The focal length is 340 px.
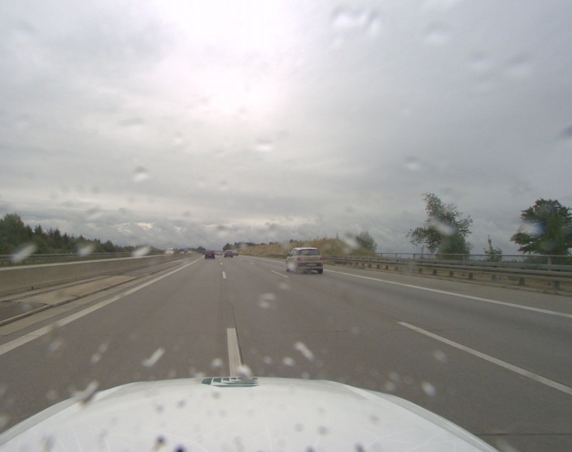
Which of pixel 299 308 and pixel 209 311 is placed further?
pixel 299 308

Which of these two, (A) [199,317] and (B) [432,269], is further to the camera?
(B) [432,269]

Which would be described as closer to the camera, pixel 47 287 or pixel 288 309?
pixel 288 309

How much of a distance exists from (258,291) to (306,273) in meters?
10.0

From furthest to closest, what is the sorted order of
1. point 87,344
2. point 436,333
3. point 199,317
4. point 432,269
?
1. point 432,269
2. point 199,317
3. point 436,333
4. point 87,344

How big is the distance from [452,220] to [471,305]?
6875cm

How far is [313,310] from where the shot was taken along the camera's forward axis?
8.66 m

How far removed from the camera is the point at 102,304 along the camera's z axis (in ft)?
29.8

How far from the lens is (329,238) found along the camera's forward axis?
60.9 m

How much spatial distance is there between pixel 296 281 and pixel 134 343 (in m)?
11.5

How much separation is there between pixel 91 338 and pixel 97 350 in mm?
811

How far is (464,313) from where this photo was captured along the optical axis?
8.74 m

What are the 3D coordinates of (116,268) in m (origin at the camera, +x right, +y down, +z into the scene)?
(-11.24, 2.73, 20.98)

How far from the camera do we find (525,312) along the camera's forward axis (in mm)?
8934

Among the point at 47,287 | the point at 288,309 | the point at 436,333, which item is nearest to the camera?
the point at 436,333

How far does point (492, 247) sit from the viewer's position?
171 ft

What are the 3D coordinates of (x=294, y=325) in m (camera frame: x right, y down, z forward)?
(0.12, 1.98, 6.97)

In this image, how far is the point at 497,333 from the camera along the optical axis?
6.73 meters

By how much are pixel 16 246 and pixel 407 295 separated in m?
87.0

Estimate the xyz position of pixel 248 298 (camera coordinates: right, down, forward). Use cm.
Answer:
(-125, 227, 1080)

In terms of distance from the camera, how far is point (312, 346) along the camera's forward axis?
5465 mm

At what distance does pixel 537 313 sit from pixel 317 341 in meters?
5.97

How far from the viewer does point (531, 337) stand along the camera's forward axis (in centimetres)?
656
